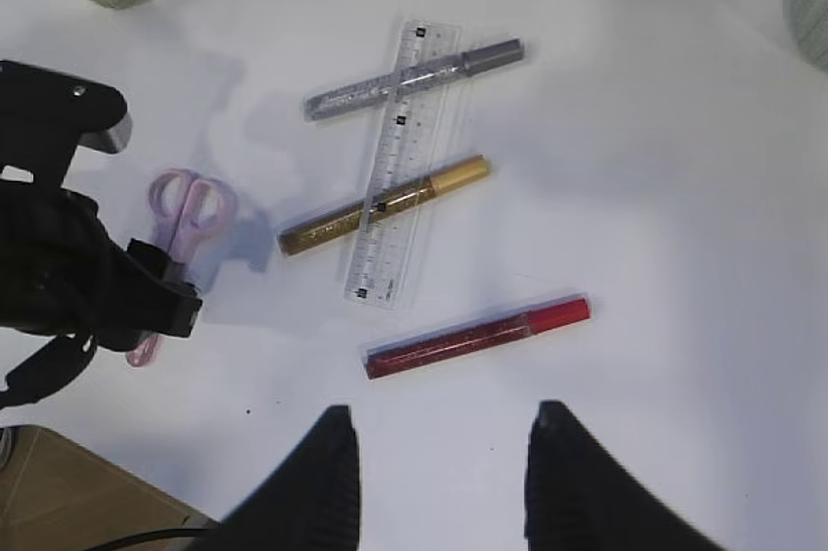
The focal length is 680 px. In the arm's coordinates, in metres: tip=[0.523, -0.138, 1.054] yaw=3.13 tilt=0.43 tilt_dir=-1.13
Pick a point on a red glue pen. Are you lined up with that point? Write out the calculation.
Red glue pen: pixel (477, 334)
Going straight down, the gripper lands at: (522, 306)
Gap right in the image ≈ -0.025 m
Gap up in the image ≈ -0.015 m
Image right, in the arm's axes = (cos(yaw), sin(yaw)) = (cos(3.13), sin(3.13)) = (-1.000, 0.012)
Image up, in the arm's axes = (-sin(yaw), cos(yaw)) = (-0.012, -1.000)
Move = gap right * image right + gap up * image up = -0.025 * (-1.000, 0.012) + (-0.015) * (-0.012, -1.000) = (0.025, 0.015) m
Goal = tip + move = (0.523, -0.138) + (0.025, 0.015) = (0.548, -0.123) m
Length of the move = sqrt(0.025^2 + 0.015^2) = 0.029 m
Lined up (within 0.02 m)? 0.029 >= 0.02, so no
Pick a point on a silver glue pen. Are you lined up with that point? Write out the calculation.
Silver glue pen: pixel (416, 76)
Going straight down, the gripper lands at: (522, 306)
Gap right in the image ≈ -0.061 m
Gap up in the image ≈ 0.130 m
Image right, in the arm's axes = (cos(yaw), sin(yaw)) = (cos(3.13), sin(3.13)) = (-1.000, 0.012)
Image up, in the arm's axes = (-sin(yaw), cos(yaw)) = (-0.012, -1.000)
Move = gap right * image right + gap up * image up = -0.061 * (-1.000, 0.012) + 0.130 * (-0.012, -1.000) = (0.059, -0.131) m
Goal = tip + move = (0.523, -0.138) + (0.059, -0.131) = (0.582, -0.269) m
Length of the move = sqrt(0.059^2 + (-0.131)^2) = 0.144 m
Lined up (within 0.02 m)? 0.144 >= 0.02, so no
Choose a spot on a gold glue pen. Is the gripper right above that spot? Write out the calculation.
Gold glue pen: pixel (380, 205)
Going straight down, the gripper lands at: (522, 306)
Gap right in the image ≈ -0.081 m
Gap up in the image ≈ 0.058 m
Image right, in the arm's axes = (cos(yaw), sin(yaw)) = (cos(3.13), sin(3.13)) = (-1.000, 0.012)
Image up, in the arm's axes = (-sin(yaw), cos(yaw)) = (-0.012, -1.000)
Move = gap right * image right + gap up * image up = -0.081 * (-1.000, 0.012) + 0.058 * (-0.012, -1.000) = (0.080, -0.059) m
Goal = tip + move = (0.523, -0.138) + (0.080, -0.059) = (0.603, -0.197) m
Length of the move = sqrt(0.080^2 + (-0.059)^2) = 0.099 m
Lined up (within 0.02 m)? 0.099 >= 0.02, so no
